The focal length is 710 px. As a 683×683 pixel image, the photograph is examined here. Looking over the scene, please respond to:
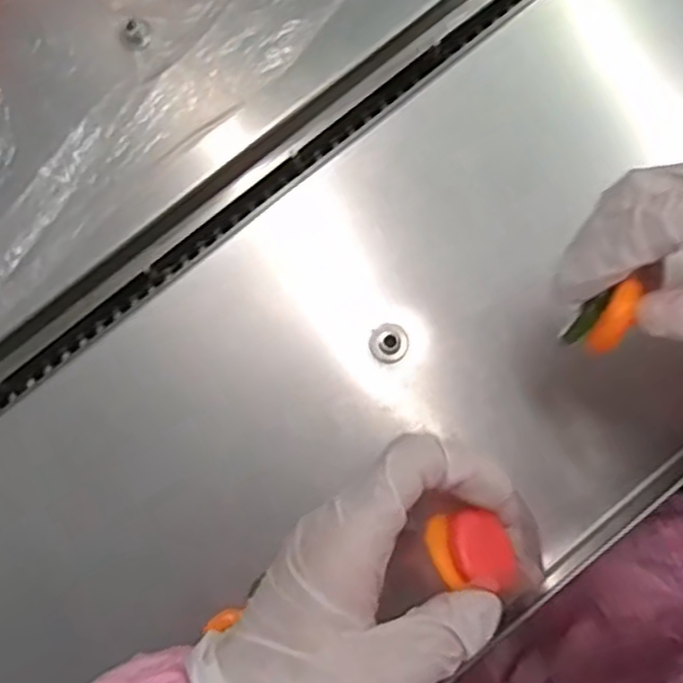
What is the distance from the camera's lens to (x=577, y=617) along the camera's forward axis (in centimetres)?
44.5

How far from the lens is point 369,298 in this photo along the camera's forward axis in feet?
5.717

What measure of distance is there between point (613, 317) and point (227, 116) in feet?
0.815

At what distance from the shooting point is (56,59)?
1.298 ft

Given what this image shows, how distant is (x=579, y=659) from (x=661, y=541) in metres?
0.084

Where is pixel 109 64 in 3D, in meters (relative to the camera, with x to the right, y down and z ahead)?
(-0.133, -0.160, 0.390)

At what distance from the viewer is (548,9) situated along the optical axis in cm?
180.3

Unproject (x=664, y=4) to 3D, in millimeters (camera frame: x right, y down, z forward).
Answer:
(786, -825, 1691)

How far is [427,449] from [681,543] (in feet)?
0.908

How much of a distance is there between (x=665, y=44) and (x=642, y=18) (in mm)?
97

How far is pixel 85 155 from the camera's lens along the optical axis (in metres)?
0.384

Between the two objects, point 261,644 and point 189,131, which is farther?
point 189,131

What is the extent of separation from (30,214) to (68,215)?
21 mm

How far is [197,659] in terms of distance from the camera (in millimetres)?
244

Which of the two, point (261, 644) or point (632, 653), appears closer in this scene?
point (261, 644)

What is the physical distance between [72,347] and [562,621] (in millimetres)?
331

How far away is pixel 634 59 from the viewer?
192.8cm

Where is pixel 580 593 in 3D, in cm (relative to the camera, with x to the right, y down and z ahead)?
(14.2, 14.9, 45.2)

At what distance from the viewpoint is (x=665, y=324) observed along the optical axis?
0.774ft

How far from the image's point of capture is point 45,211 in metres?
0.380

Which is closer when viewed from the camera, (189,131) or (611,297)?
(611,297)
